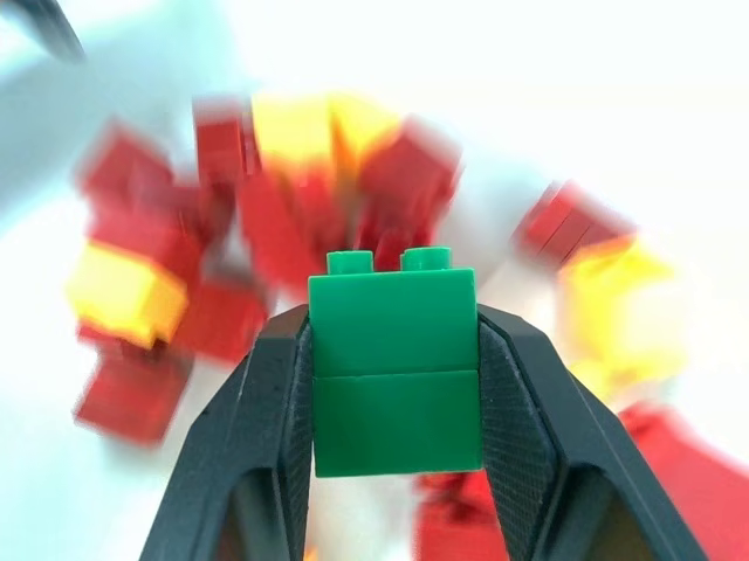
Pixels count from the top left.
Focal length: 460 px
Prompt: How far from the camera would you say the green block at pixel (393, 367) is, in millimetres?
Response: 87 mm.

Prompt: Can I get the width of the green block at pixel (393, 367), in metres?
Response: 0.02 m.

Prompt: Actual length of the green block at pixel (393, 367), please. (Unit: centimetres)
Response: 3 cm.

